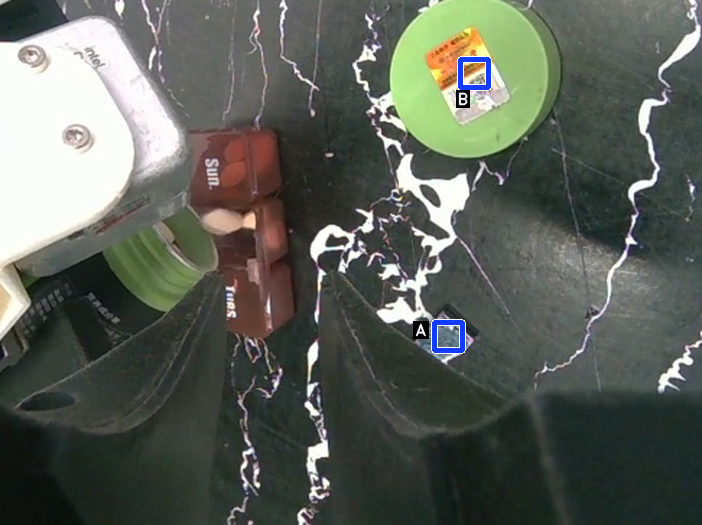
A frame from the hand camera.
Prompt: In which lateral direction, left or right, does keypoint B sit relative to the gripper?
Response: Right!

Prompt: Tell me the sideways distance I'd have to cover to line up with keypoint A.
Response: About 64 mm right.

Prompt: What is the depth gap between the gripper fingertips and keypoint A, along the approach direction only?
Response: About 27 mm, forward only.

